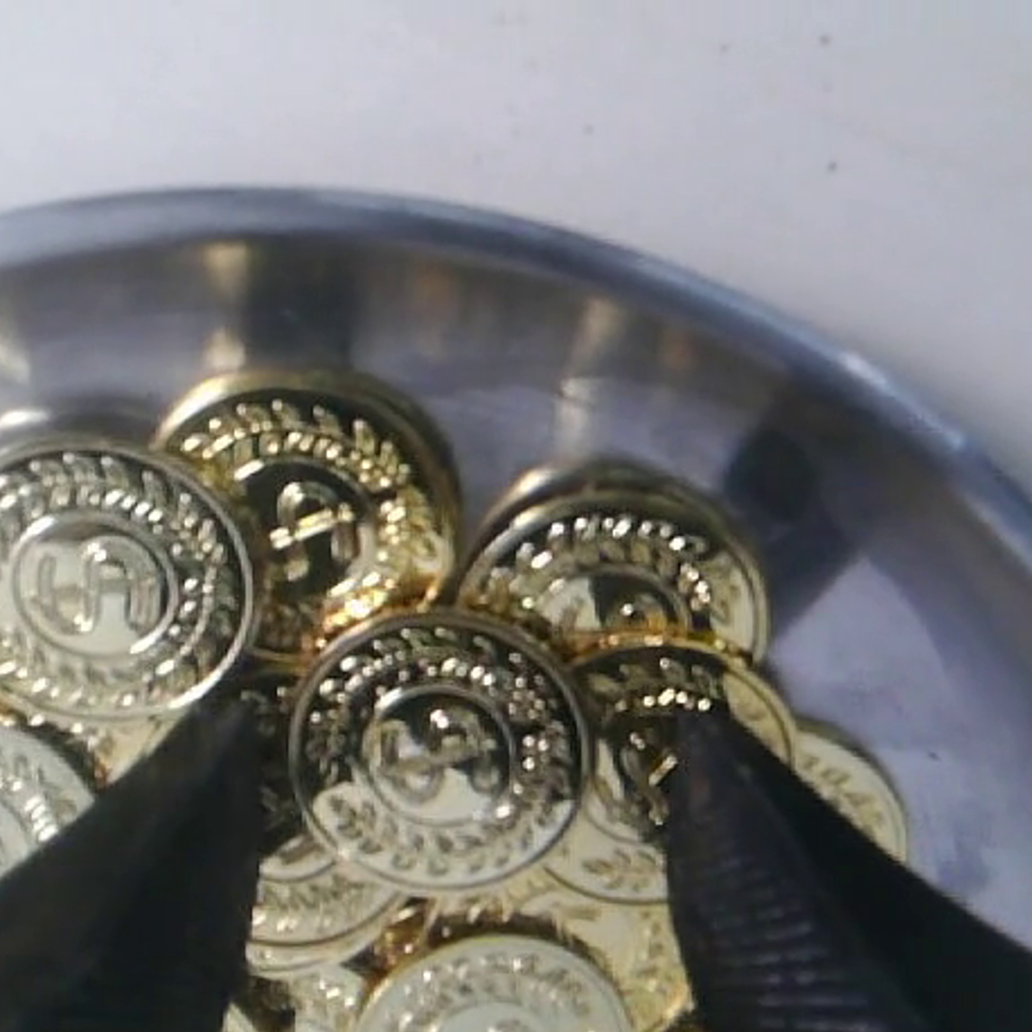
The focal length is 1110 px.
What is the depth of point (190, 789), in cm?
9.4
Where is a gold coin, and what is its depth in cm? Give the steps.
Position in the image: (350, 496)
Edge pixels: (260, 373), (378, 609)
Size in the image = √((378 − 260)² + (609 − 373)²) = 264 px
Real size ≈ 2.8 cm
Depth = focal length × real size / size in the image = 1110 × 2.8 / 264 = 11.8 cm
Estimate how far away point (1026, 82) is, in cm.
10.4
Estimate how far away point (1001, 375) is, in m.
0.11
